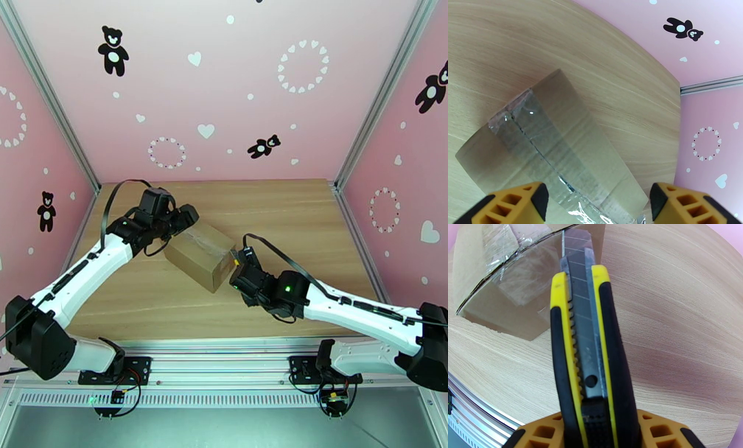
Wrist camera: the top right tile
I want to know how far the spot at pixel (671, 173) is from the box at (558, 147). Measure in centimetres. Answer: Around 63.0 centimetres, point to point.
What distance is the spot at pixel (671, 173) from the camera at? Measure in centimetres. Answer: About 59.6 centimetres.
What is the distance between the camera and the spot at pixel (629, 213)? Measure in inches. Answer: 7.4 inches.
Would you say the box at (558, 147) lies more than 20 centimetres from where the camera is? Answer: No
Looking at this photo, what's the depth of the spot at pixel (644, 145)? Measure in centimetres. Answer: I'd say 47.5 centimetres.
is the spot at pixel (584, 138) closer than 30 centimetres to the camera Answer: Yes
